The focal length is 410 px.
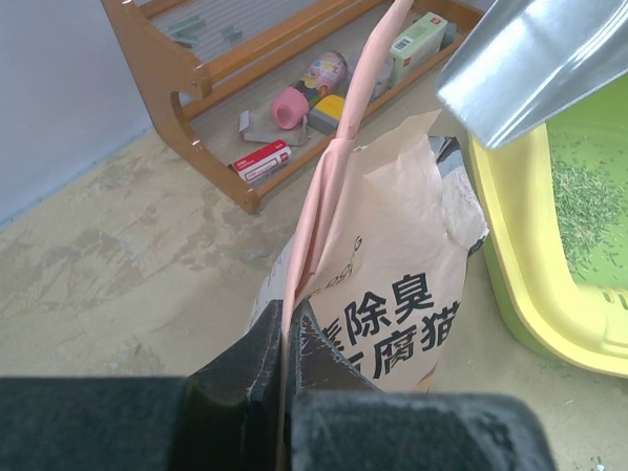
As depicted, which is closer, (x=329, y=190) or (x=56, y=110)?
(x=329, y=190)

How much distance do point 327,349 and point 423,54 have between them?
573mm

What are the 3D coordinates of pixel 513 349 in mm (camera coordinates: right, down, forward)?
(189, 109, 385)

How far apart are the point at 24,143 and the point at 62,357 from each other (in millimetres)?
244

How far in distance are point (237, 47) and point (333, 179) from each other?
30.1 centimetres

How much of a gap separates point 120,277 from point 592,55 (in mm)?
431

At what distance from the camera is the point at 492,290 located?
0.42 m

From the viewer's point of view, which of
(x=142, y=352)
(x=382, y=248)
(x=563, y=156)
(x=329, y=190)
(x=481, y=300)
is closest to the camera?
(x=329, y=190)

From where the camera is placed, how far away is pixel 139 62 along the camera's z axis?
41.8 centimetres

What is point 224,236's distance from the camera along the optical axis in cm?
45.2

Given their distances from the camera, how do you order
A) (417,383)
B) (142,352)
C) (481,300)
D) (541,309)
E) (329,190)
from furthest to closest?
1. (481,300)
2. (142,352)
3. (541,309)
4. (417,383)
5. (329,190)

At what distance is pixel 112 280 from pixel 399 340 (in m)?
0.33

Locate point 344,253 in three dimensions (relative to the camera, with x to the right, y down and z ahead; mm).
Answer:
(11, 7, 150)

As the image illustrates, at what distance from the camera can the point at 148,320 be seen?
0.40 m

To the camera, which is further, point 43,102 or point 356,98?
point 43,102

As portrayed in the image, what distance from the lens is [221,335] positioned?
39.1 cm

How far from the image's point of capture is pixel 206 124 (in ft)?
1.76

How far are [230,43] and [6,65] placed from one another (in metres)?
0.22

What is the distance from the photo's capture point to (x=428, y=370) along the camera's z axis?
23.4cm

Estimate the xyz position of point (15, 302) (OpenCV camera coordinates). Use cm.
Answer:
(-30.3, 6.8, 40.8)

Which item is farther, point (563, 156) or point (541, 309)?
point (563, 156)

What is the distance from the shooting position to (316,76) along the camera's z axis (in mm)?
527

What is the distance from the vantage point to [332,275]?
0.14 m
